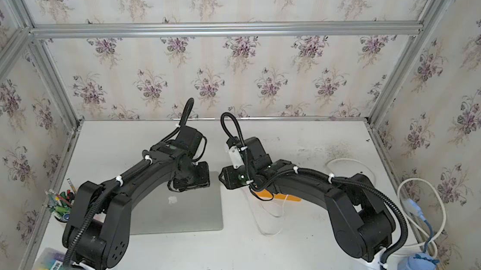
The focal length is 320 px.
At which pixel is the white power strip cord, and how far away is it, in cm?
(443, 217), 90.8 cm
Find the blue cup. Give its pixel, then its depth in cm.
(413, 268), 80.3 cm
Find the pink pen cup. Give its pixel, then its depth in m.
(59, 203), 0.854 m
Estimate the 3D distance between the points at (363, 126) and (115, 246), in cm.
104.1
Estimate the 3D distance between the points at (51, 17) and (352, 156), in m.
1.070
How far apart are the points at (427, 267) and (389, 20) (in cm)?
71.9
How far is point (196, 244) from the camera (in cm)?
91.9
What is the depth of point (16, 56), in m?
0.846
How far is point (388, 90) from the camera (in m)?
1.130
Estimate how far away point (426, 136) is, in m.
0.989
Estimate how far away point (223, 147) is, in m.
0.938
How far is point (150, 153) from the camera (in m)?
0.674
